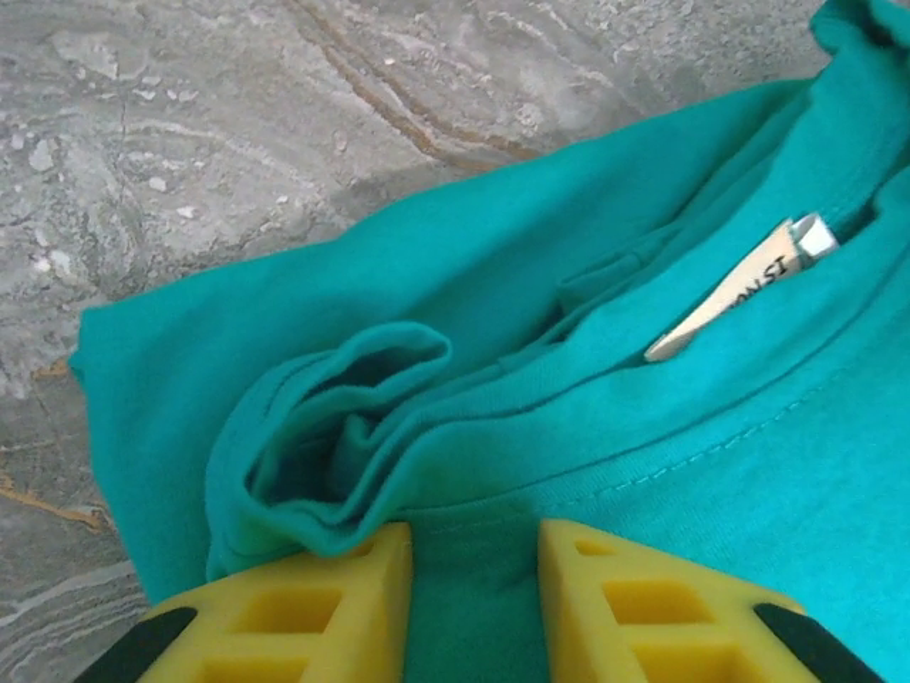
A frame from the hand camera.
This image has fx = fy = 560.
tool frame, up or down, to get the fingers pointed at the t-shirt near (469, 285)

Up.

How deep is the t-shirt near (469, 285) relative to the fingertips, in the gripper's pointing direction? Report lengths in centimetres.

2.9 cm.

